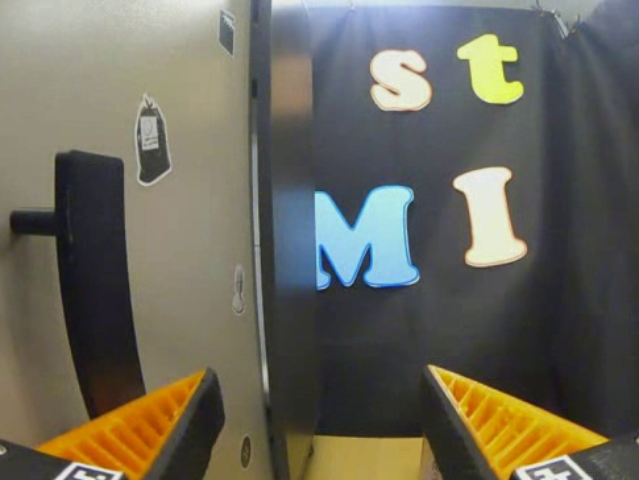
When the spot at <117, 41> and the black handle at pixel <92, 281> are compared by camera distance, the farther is the spot at <117, 41>.
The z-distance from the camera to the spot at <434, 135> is 104.5 centimetres.
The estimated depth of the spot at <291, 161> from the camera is 51.2 centimetres.
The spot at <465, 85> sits 108.2 centimetres from the camera.
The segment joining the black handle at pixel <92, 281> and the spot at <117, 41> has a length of 15.2 centimetres.
